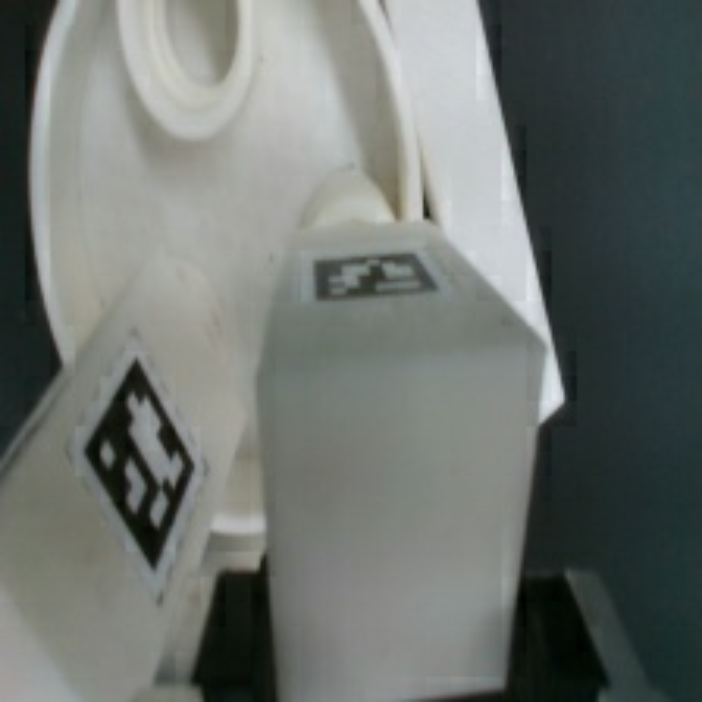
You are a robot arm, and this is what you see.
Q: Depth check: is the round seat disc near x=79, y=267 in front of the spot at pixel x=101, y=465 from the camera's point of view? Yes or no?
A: no
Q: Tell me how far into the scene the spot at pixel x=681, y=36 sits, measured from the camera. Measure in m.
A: The spot at pixel x=681, y=36 sits about 0.155m away.
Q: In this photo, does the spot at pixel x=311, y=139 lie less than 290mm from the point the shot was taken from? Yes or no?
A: yes
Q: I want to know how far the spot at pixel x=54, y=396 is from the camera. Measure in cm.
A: That's 9.9cm.
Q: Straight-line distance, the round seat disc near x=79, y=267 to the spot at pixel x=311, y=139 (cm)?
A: roughly 7.0cm
